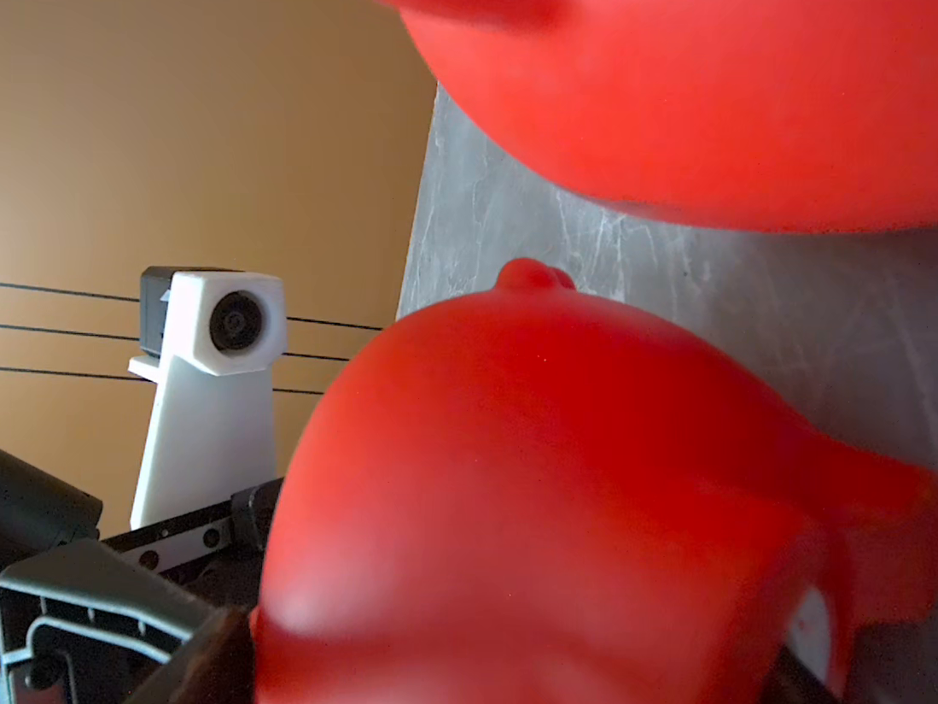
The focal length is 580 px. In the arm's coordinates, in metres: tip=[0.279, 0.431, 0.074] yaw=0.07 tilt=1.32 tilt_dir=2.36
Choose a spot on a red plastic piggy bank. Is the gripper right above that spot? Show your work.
Red plastic piggy bank: at (568, 520)
Where the gripper would land: (790, 623)
Offset right in the image ≈ 0.036 m (measured parallel to the ground, though from here the point appears left of the landing spot)
Offset up in the image ≈ 0.017 m
Image right, in the arm's axes = (cos(yaw), sin(yaw)) = (cos(0.07), sin(0.07)) = (0.998, 0.070)
Image up, in the arm's axes = (-sin(yaw), cos(yaw)) = (-0.070, 0.998)
Move = offset right × image right + offset up × image up = 0.036 × (0.998, 0.070) + 0.017 × (-0.070, 0.998) = (0.035, 0.019) m
New position = tip + move = (0.279, 0.431) + (0.035, 0.019) = (0.314, 0.450) m
Distance to move = √(0.035² + 0.019²) = 0.040 m
Lined up (within 0.02 m)? 0.040 ≥ 0.02, so no
